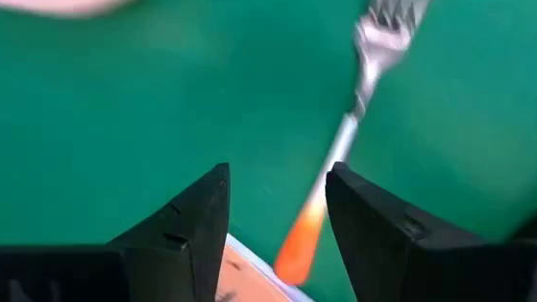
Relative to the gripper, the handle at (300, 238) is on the right.
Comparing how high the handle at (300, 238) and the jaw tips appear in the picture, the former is lower.
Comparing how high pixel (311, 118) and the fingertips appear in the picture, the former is higher.
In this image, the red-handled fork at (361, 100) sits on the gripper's right.
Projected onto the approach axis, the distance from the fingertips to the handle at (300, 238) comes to 5.3 centimetres.
